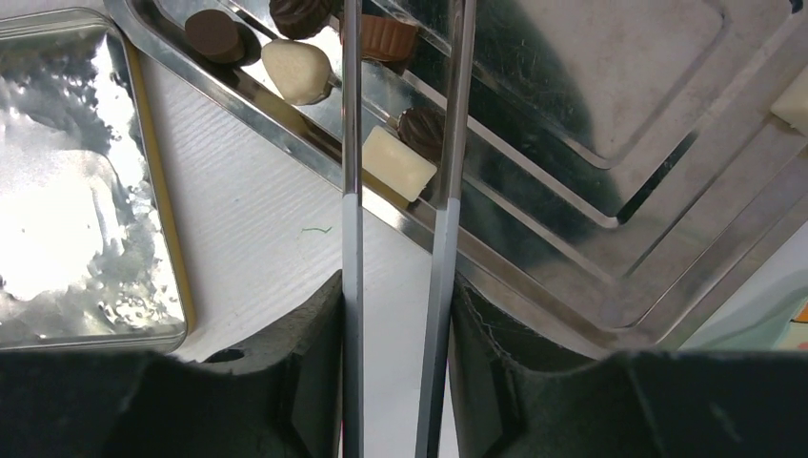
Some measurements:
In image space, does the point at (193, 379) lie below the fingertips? yes
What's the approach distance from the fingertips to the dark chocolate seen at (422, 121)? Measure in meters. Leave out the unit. 0.082
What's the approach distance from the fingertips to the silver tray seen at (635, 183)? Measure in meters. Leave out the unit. 0.068
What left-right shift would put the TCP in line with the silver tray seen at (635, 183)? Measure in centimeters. right by 12.0
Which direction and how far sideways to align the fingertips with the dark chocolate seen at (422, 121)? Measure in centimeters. right by 1.1
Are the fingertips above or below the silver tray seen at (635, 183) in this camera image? below
